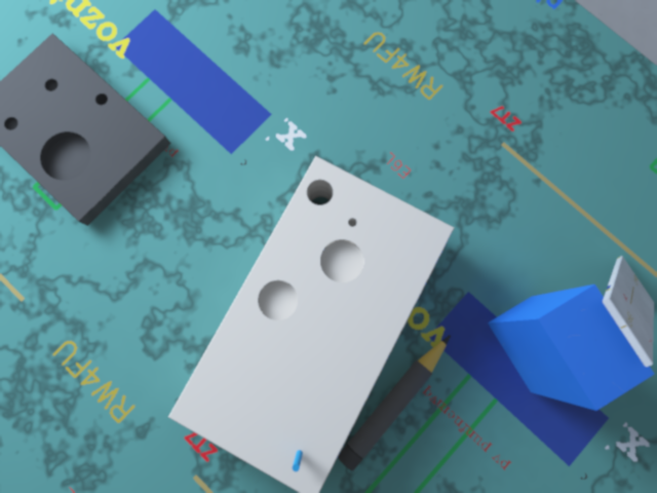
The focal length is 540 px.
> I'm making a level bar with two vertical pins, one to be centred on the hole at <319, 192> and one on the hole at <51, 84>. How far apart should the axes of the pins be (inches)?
8.9 in.
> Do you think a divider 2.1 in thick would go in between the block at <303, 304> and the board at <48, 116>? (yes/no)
Yes.
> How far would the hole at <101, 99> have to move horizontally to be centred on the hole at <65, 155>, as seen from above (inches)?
2.0 in.
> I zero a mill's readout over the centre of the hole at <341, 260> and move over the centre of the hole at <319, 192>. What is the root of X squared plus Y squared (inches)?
1.9 in.
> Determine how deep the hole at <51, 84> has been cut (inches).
0.2 in.
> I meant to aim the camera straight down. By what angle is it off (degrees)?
9 deg.
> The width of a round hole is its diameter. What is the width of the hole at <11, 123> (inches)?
0.4 in.
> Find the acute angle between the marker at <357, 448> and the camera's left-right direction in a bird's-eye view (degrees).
49 deg.
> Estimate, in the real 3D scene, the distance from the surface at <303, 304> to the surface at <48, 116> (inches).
9.6 in.
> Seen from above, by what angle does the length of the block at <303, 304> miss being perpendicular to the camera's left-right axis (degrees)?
29 deg.
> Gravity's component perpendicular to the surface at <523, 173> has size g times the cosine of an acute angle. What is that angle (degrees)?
0 deg.
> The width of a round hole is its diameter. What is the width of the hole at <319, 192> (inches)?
0.7 in.
